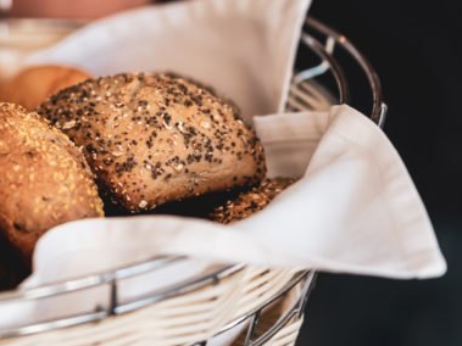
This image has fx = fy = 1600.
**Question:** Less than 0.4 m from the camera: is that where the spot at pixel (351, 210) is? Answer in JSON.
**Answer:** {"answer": false}

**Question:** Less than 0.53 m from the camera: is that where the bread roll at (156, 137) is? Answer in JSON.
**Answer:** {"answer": false}

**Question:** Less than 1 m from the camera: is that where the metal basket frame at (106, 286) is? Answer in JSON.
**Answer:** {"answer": true}

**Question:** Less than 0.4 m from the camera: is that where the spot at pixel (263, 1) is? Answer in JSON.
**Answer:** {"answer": false}

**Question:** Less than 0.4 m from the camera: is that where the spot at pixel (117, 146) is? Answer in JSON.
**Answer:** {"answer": false}

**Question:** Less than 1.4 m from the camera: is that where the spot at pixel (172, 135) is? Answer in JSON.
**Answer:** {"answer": true}

